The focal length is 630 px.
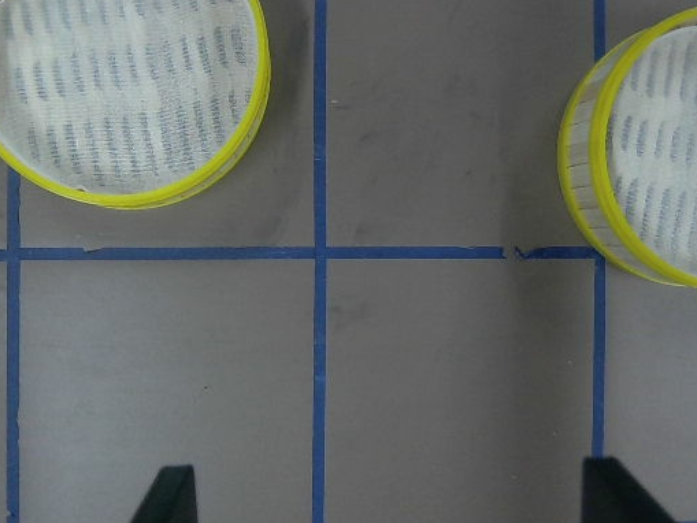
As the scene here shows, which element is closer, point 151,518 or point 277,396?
point 151,518

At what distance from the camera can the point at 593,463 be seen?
0.476ft

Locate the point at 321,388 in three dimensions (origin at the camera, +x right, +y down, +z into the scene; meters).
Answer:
(-0.022, 0.104, 0.522)

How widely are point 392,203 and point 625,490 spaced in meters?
0.403

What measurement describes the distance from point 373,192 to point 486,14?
176 millimetres

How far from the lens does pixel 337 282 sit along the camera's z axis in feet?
1.704

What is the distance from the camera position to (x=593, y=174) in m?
0.478

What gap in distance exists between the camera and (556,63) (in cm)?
52.7

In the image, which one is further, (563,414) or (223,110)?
(563,414)

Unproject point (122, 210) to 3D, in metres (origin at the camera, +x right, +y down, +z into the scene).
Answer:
(-0.180, -0.041, 0.502)

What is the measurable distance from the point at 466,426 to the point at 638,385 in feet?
0.503

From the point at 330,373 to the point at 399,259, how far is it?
4.29 inches

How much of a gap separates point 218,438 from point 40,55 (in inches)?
12.84

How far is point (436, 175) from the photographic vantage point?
523 millimetres

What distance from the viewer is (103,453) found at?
510 mm

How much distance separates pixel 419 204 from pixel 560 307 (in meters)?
0.148

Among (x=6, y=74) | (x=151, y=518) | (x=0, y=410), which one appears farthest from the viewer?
(x=0, y=410)

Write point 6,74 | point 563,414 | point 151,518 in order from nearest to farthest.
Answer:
point 151,518 → point 6,74 → point 563,414

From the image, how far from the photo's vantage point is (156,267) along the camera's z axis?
50.6 centimetres

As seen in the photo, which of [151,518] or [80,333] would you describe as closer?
[151,518]

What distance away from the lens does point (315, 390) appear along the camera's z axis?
0.522m

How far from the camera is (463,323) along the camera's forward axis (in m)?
0.530

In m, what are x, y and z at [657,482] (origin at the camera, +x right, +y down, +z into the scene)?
(0.266, 0.190, 0.551)
